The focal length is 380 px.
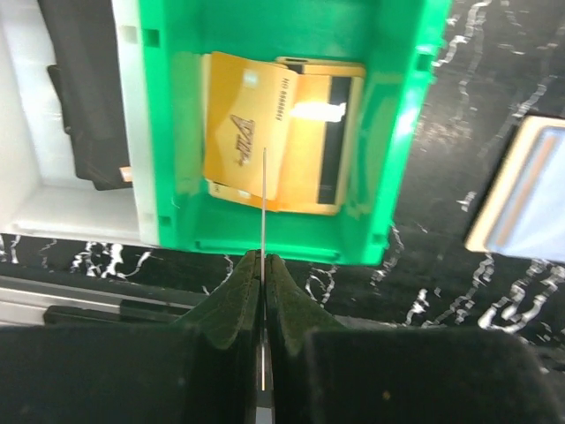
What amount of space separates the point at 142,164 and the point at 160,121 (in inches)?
0.96

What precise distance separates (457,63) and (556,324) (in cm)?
25.9

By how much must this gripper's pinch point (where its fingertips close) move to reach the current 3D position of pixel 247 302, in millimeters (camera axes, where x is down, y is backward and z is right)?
(3, 55, -1)

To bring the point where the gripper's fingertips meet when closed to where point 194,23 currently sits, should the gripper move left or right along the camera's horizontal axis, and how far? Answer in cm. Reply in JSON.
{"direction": "left", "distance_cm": 3.8}

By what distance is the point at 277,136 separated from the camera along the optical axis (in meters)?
0.237

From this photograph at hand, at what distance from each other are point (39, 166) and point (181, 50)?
0.525 ft

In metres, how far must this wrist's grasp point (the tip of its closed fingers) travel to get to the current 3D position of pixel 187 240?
0.094

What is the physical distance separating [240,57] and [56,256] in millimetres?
232

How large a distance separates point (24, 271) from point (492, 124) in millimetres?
387

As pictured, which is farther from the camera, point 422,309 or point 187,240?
point 422,309

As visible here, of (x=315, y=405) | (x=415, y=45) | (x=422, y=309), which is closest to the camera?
(x=315, y=405)

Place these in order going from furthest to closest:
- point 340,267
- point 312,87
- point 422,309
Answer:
point 422,309 → point 340,267 → point 312,87

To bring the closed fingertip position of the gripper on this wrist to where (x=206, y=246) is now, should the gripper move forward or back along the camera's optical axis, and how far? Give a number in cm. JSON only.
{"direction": "forward", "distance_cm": 9.8}

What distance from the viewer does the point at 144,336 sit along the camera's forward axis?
1.28 inches

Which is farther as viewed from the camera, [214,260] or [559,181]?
[214,260]

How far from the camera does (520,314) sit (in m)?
0.337

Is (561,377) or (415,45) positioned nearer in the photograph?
(415,45)

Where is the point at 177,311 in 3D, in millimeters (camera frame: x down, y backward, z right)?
(91, -346, -97)

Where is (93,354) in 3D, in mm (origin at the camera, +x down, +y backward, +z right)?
(12, -31, -16)

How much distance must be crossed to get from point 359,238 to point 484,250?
0.441 feet

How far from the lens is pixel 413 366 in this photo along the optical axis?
3.2 centimetres

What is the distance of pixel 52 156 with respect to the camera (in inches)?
10.28

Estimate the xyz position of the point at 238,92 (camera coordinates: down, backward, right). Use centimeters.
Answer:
(-7.2, -22.9, -2.7)

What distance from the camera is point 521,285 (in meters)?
0.320

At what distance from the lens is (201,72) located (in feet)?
0.743

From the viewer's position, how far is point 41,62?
0.749ft

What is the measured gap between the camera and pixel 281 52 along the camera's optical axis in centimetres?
22.4
